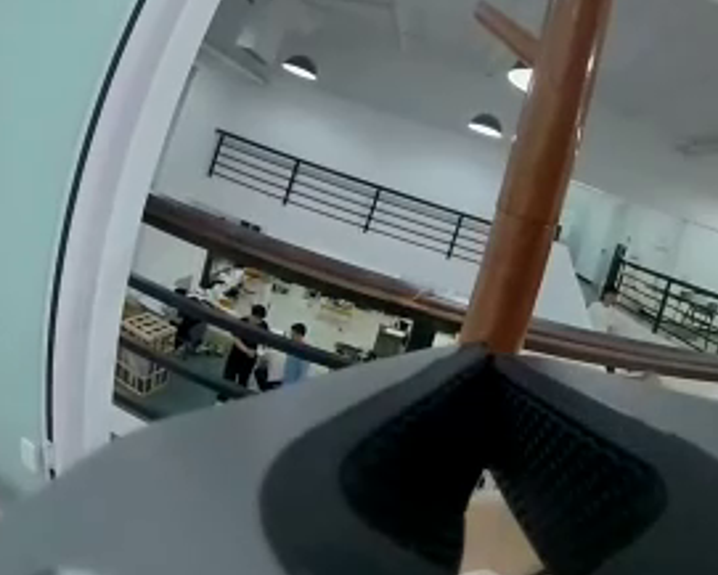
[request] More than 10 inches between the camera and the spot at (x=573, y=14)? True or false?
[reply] False
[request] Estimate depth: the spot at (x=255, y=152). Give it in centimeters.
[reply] ~698.8 centimeters
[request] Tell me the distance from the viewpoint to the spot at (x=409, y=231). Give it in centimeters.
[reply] ~697.8 centimeters
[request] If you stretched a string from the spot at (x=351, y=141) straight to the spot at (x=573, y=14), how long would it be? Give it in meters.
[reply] ~6.872 meters
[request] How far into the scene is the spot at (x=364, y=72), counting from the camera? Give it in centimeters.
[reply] ~611.4 centimeters
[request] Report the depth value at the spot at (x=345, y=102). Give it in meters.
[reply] ~6.406 meters
